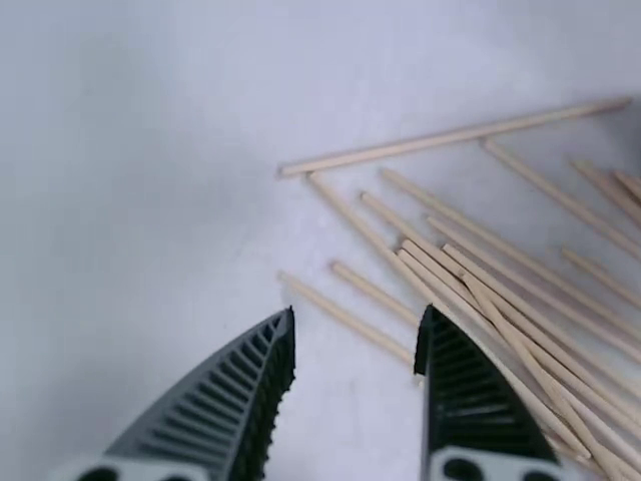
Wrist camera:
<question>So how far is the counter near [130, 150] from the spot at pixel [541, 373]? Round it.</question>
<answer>about 10in</answer>
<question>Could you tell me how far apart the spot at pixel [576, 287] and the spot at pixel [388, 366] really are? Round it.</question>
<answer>about 4in</answer>
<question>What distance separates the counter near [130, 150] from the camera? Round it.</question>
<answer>about 10in</answer>
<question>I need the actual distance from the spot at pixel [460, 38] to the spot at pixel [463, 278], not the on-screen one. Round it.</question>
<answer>about 5in</answer>
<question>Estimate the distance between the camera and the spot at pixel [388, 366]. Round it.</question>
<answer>about 9in</answer>
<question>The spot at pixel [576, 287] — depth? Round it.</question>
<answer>about 9in</answer>
